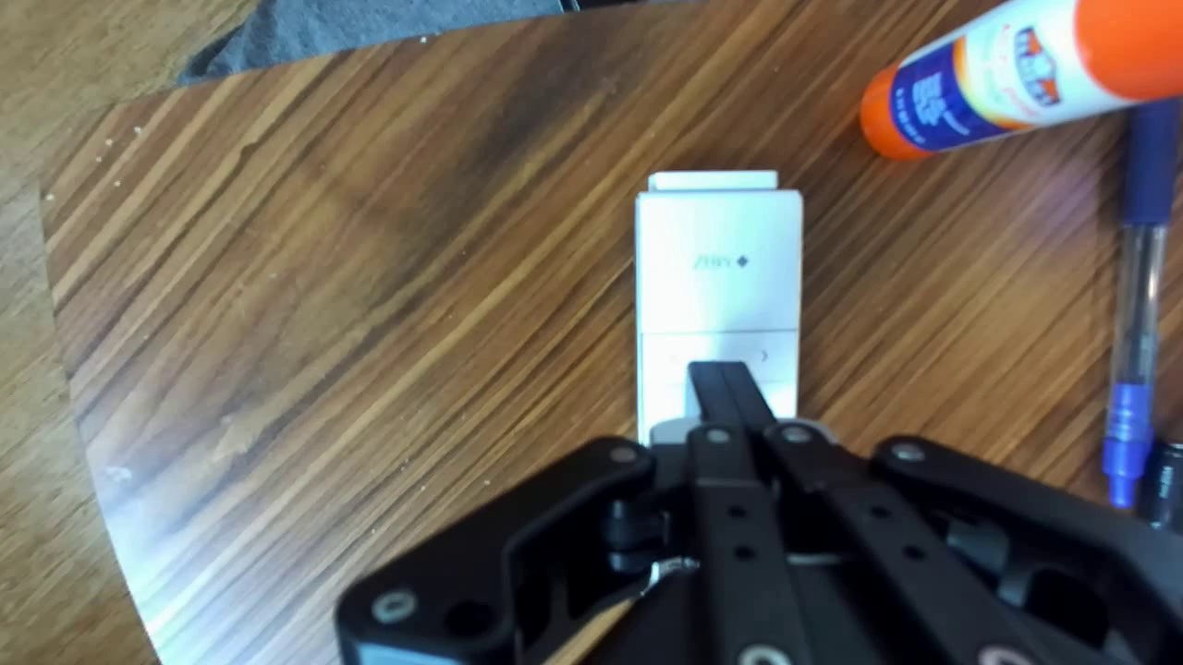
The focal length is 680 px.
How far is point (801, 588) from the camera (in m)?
0.09
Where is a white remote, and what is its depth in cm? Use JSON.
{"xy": [719, 262], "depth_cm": 17.5}
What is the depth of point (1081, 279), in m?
0.20
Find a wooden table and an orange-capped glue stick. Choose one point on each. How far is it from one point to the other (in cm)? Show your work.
Wooden table: at (369, 277), depth: about 18.8 cm
Orange-capped glue stick: at (1008, 75), depth: about 13.0 cm
Gap across the image: about 14.6 cm
Depth gap = 18.8 - 13.0 = 5.8 cm
Total distance = sqrt(gap across the image^2 + depth gap^2) = sqrt(14.6^2 + 5.8^2) = 15.7 cm
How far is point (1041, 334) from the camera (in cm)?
20.3
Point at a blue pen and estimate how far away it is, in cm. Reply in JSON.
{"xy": [1138, 313], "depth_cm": 19.7}
